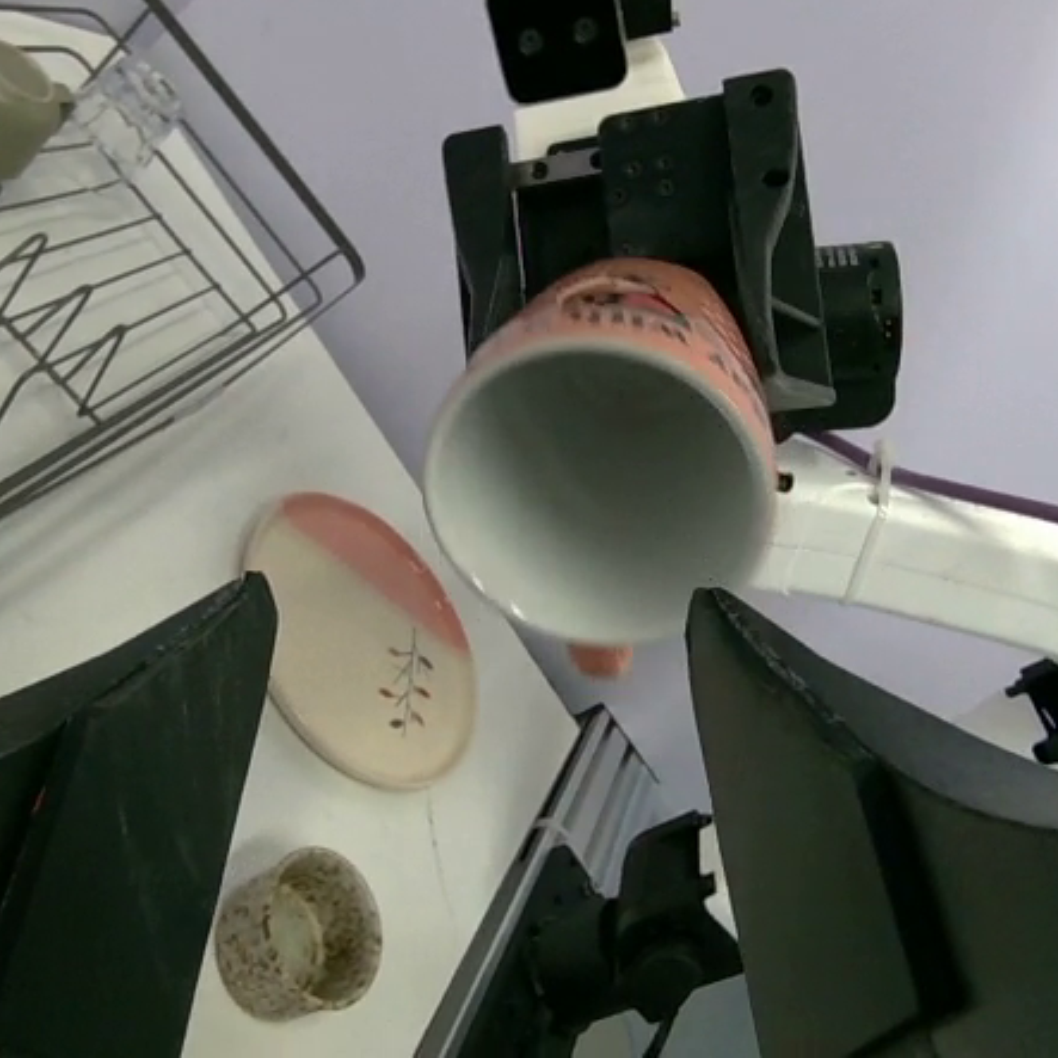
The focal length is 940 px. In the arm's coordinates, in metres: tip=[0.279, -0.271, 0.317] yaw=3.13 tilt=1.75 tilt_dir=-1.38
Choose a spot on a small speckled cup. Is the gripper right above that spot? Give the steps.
Small speckled cup: at (297, 932)
Where the gripper would land: left of the picture
Offset right in the picture ≈ 0.192 m
Offset up in the picture ≈ 0.135 m
Picture right, in the arm's axes = (cos(yaw), sin(yaw)) = (cos(3.13), sin(3.13)) = (-1.000, 0.012)
Picture up, in the arm's axes = (-sin(yaw), cos(yaw)) = (-0.012, -1.000)
Move = offset right × picture right + offset up × picture up = 0.192 × (-1.000, 0.012) + 0.135 × (-0.012, -1.000) = (-0.194, -0.133) m
New position = tip + move = (0.279, -0.271) + (-0.194, -0.133) = (0.085, -0.404) m
Distance to move = √((-0.194)² + (-0.133)²) = 0.235 m
Lined up (within 0.02 m)? 0.235 ≥ 0.02, so no
